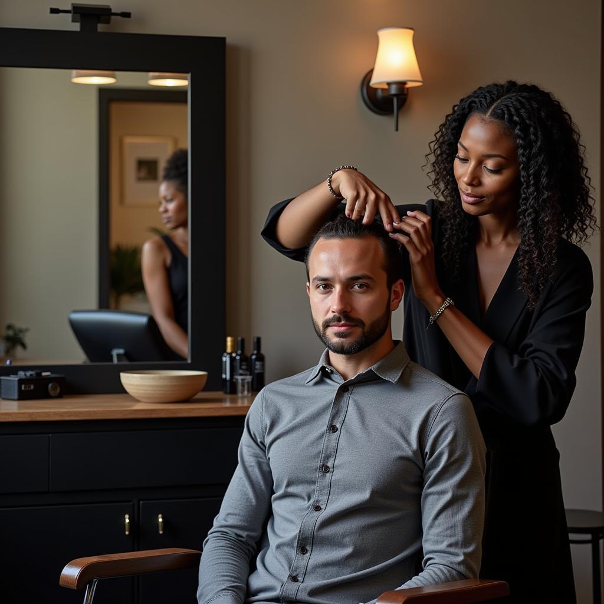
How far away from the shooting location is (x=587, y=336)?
10.6 ft

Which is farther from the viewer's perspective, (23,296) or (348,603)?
(23,296)

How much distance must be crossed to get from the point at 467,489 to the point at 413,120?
186 centimetres

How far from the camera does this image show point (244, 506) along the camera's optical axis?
70.1 inches

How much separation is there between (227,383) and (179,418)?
0.34m

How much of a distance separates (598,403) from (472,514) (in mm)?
1814

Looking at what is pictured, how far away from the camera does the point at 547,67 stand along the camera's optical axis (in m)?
3.20

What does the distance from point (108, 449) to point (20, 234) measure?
35.1 inches

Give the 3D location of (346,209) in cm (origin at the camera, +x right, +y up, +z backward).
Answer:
(9, 19, -172)

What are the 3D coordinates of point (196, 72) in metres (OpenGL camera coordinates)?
(-0.37, 0.81, -2.93)

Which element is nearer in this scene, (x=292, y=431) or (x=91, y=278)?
(x=292, y=431)

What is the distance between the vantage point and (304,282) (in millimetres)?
3102

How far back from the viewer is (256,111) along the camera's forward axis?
303cm

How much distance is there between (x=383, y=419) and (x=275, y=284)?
144 centimetres

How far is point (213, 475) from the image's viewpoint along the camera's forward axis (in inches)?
102

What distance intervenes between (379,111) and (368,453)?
5.73 ft

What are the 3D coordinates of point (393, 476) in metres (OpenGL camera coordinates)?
(0.18, -0.35, -1.64)

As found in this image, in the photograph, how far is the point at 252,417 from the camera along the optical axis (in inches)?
72.1

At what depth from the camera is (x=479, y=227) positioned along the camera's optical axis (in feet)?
6.36

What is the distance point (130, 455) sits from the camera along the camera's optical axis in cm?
252

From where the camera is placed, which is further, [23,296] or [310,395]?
[23,296]
